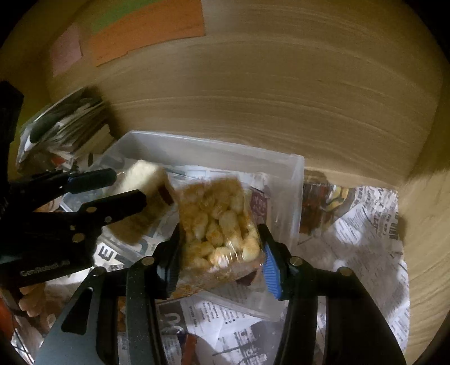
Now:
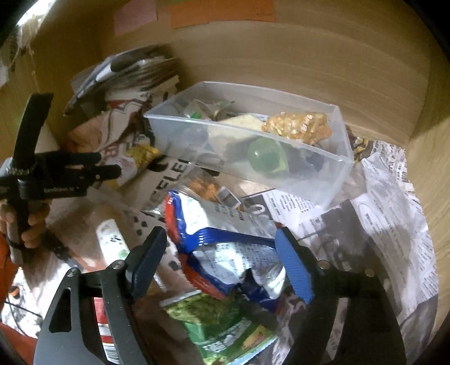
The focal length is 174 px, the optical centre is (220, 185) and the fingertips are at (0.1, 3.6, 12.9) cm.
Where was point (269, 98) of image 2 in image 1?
[211, 146]
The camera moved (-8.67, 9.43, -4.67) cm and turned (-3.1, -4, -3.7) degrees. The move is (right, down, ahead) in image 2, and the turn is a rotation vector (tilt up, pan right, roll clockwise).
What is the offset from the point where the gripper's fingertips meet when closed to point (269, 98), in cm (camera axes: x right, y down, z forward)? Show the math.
Same point in image 1: (211, 146)
Lens distortion: too large to triangulate
Depth by eye ~ 27.5 cm
Right of the camera ~ 8.7 cm
Down from the camera ~ -15.6 cm
Offset = (right, down, depth) - fingertips = (8.7, -15.6, 27.5) - (0.1, 3.6, 12.9) = (8.6, -19.2, 14.6) cm
If I closed now, would that point be between the fingertips? no
